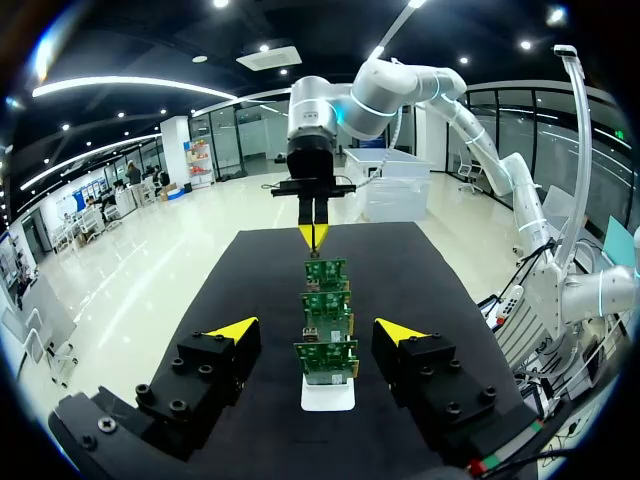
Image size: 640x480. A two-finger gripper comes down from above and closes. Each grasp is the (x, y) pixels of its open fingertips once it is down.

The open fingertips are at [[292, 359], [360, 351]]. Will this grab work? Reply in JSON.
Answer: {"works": true}

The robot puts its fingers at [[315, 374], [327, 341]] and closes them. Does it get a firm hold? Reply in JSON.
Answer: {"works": true}

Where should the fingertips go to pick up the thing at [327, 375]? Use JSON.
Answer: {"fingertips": [[292, 361], [360, 350]]}

